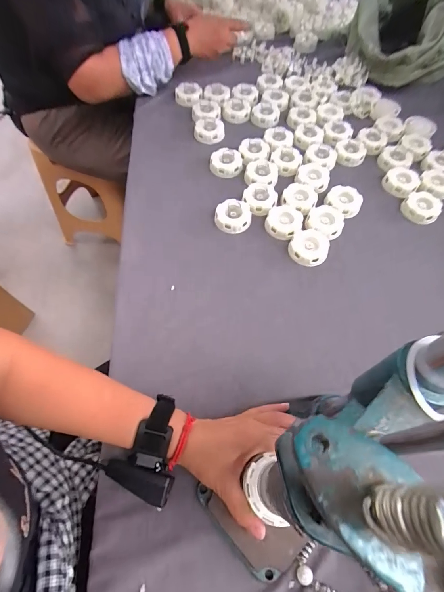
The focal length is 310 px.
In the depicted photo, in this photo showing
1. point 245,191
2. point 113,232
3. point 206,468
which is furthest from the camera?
point 113,232

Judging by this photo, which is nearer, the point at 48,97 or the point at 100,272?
the point at 48,97

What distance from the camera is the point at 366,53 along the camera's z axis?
74.8 cm

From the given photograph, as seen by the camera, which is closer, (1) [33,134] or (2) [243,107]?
(2) [243,107]

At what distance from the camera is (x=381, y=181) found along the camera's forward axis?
603 millimetres

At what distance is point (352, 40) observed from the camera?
810 mm

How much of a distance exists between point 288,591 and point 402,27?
1085 mm

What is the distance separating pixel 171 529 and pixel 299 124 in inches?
29.05

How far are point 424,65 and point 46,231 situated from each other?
55.40 inches

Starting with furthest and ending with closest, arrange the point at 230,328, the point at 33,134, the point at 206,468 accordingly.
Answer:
the point at 33,134 → the point at 230,328 → the point at 206,468

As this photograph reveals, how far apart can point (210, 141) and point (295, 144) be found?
179 millimetres

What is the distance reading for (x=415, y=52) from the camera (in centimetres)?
72.1

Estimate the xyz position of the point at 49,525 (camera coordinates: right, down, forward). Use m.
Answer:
(-0.187, 0.249, 0.340)

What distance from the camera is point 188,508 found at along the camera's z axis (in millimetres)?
351

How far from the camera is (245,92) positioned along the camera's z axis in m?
0.722

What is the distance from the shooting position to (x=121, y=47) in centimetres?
65.2

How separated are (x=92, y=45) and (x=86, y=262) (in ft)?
2.818

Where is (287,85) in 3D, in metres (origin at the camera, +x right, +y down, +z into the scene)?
(0.154, -0.497, 0.741)

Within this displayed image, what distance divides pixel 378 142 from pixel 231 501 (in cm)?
70.2

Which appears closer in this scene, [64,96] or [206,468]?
[206,468]

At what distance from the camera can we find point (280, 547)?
30.9cm

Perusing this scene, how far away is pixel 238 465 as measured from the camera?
1.028 feet

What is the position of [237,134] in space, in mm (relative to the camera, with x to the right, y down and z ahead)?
(33, -340, 661)
